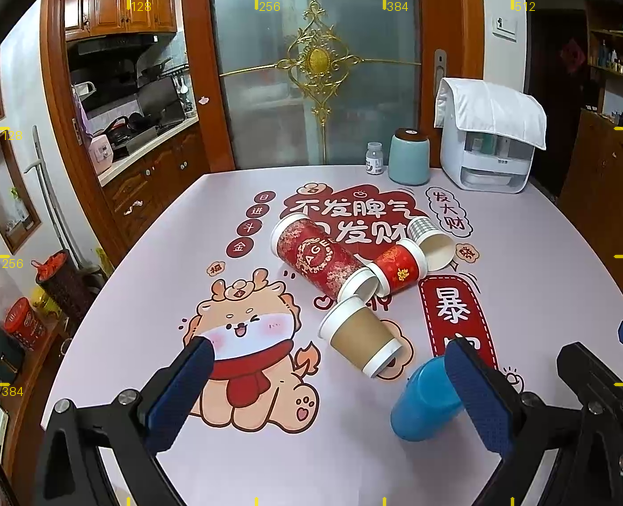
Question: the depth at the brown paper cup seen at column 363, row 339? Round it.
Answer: approx. 28 centimetres

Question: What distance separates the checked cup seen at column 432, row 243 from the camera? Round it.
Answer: approx. 41 centimetres

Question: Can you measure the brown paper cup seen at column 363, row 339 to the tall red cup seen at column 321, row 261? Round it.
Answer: approx. 13 centimetres

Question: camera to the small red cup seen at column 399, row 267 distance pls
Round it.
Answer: approx. 37 centimetres

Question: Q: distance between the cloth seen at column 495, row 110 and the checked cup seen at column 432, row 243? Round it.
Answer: approx. 41 centimetres

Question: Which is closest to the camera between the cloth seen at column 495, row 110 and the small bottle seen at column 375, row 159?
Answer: the cloth

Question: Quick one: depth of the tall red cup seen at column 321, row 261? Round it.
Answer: approx. 38 centimetres

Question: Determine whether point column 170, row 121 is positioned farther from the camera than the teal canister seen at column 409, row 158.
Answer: yep

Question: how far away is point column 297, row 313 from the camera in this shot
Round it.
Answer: approx. 39 centimetres

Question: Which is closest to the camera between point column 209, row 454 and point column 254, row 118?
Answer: point column 209, row 454

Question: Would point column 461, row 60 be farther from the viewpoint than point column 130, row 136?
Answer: nope

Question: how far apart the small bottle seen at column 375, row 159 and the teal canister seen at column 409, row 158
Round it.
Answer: approx. 11 centimetres

